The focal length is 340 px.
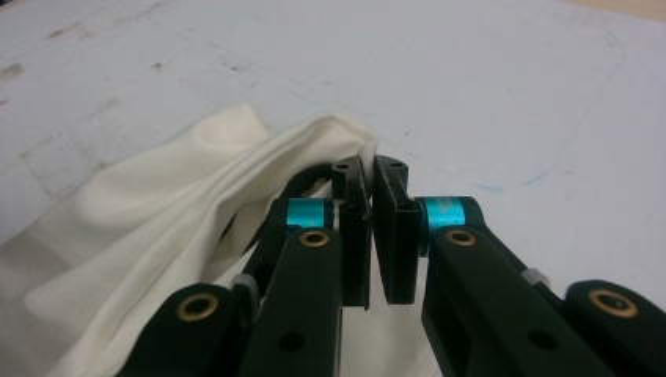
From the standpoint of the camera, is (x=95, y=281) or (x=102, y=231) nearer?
(x=95, y=281)

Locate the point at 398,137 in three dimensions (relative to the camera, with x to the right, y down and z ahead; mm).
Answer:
(39, -30, 204)

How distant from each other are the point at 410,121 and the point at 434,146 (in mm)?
25

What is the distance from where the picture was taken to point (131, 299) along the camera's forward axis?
0.147 m

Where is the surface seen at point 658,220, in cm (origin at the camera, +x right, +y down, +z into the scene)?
(14.6, 1.5, 15.2)

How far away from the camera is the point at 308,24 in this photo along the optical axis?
302mm

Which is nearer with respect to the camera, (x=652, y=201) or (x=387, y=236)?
(x=387, y=236)

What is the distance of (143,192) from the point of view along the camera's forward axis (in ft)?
0.626

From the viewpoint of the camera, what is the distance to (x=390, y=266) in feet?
0.283

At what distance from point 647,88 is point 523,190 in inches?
4.45

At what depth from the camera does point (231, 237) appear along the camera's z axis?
17.0cm

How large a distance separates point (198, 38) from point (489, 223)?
0.961 ft

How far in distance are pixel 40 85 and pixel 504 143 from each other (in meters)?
0.377

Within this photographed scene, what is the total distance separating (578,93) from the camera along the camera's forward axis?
8.12 inches

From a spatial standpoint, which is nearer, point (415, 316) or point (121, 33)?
point (415, 316)

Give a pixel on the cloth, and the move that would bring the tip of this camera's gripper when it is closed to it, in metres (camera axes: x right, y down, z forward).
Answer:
[157, 228], offset (-0.097, 0.014, 0.059)

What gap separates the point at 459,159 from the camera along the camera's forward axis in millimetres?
188

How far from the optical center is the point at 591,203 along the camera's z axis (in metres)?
0.162
